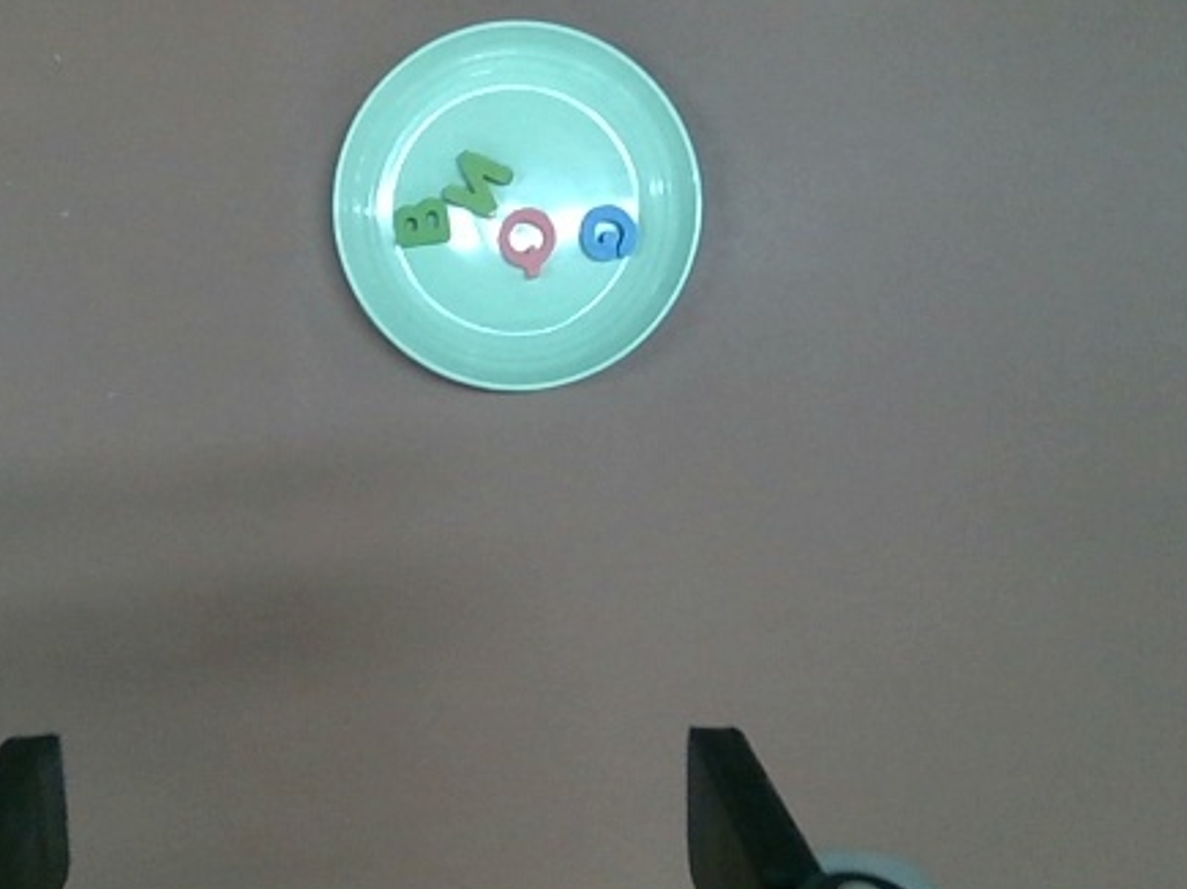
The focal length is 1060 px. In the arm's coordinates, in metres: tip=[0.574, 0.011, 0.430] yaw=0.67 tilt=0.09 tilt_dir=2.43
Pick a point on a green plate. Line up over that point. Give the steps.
Green plate: pixel (508, 320)
Where the gripper would land: (434, 452)
Gap right in the image ≈ 0.043 m
Gap up in the image ≈ 0.075 m
Image right, in the arm's axes = (cos(yaw), sin(yaw)) = (cos(0.67), sin(0.67)) = (0.784, 0.621)
Image up, in the arm's axes = (-sin(yaw), cos(yaw)) = (-0.621, 0.784)
Move = gap right × image right + gap up × image up = 0.043 × (0.784, 0.621) + 0.075 × (-0.621, 0.784) = (-0.013, 0.086) m
Goal = tip + move = (0.574, 0.011) + (-0.013, 0.086) = (0.561, 0.097) m
Distance to move = √((-0.013)² + 0.086²) = 0.087 m
Lined up to begin with (within 0.02 m)? 0.087 ≥ 0.02, so no
